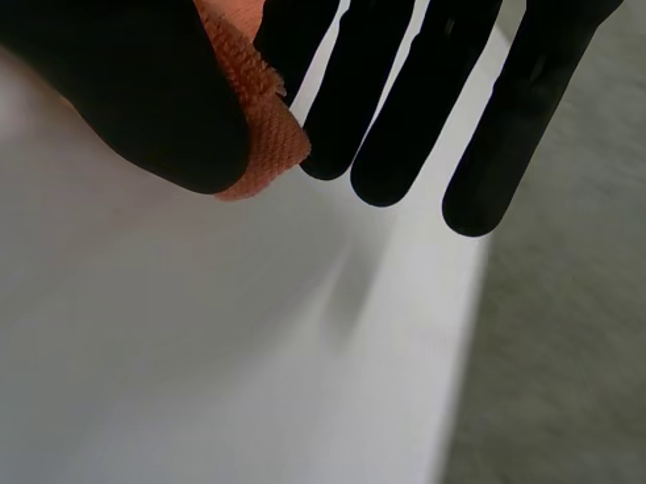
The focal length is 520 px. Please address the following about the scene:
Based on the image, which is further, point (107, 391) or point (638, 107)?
point (638, 107)

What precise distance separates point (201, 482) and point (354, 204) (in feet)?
0.40

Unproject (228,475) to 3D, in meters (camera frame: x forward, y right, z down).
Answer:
(0.135, -0.024, 0.060)

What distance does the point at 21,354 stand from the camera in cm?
10.7

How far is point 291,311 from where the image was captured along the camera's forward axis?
0.17m

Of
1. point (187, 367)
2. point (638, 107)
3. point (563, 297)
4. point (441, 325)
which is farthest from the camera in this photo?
point (563, 297)

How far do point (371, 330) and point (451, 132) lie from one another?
0.17 meters

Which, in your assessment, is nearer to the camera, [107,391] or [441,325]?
[107,391]

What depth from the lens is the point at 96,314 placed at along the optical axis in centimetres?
12.1

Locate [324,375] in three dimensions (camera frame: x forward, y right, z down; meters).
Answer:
(0.167, 0.000, 0.042)

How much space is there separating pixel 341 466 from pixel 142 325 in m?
0.08

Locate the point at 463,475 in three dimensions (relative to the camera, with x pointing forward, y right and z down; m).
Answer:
(1.084, 0.289, 0.479)

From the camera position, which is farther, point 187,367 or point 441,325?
point 441,325

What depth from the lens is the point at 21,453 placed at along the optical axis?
104 mm

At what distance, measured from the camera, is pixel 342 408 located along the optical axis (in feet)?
0.56

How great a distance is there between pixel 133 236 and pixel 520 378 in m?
0.85

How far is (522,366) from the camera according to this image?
85.0 centimetres

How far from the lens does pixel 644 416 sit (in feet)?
2.67

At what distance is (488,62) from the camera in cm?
47.2

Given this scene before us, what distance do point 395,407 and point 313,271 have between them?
2.25 inches

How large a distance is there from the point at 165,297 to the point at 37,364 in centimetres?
3.5

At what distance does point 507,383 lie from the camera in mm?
883

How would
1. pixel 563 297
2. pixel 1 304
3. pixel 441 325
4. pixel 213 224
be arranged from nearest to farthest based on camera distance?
pixel 1 304
pixel 213 224
pixel 441 325
pixel 563 297
